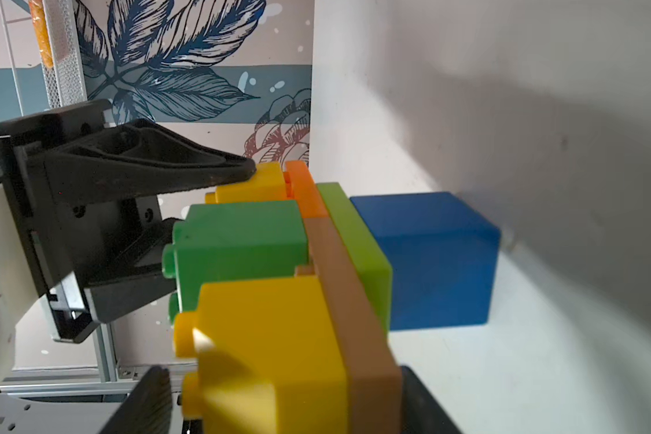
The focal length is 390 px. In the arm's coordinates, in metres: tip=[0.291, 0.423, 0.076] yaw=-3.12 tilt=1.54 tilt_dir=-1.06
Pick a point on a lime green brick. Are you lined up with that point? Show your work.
Lime green brick: pixel (360, 241)
Where the gripper would land if lowered straight down: (276, 385)
Offset right in the picture ≈ 0.011 m
Offset up in the picture ≈ 0.032 m
Picture right, in the arm's axes = (cos(yaw), sin(yaw)) = (cos(-3.12), sin(-3.12)) = (-1.000, -0.022)
Picture up, in the arm's axes = (-sin(yaw), cos(yaw)) = (0.022, -1.000)
Move = offset right · picture right + offset up · picture up = 0.011 · (-1.000, -0.022) + 0.032 · (0.022, -1.000) = (-0.010, -0.032) m
Goal = tip + move = (0.291, 0.423) + (-0.010, -0.032) = (0.281, 0.391) m
Length of the move = √((-0.010)² + (-0.032)²) = 0.034 m
Lined up (within 0.02 m)? 0.034 ≥ 0.02, so no
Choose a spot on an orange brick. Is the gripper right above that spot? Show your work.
Orange brick: pixel (304, 186)
Where the gripper would land if lowered straight down: (276, 385)
Offset right in the picture ≈ -0.010 m (measured parallel to the ground, though from here the point appears right of the landing spot)
Offset up in the picture ≈ 0.060 m
Picture right, in the arm's axes = (cos(yaw), sin(yaw)) = (cos(-3.12), sin(-3.12)) = (-1.000, -0.022)
Picture up, in the arm's axes = (-sin(yaw), cos(yaw)) = (0.022, -1.000)
Move = offset right · picture right + offset up · picture up = -0.010 · (-1.000, -0.022) + 0.060 · (0.022, -1.000) = (0.011, -0.060) m
Goal = tip + move = (0.291, 0.423) + (0.011, -0.060) = (0.302, 0.363) m
Length of the move = √(0.011² + (-0.060)²) = 0.061 m
Lined up (within 0.02 m)? 0.061 ≥ 0.02, so no
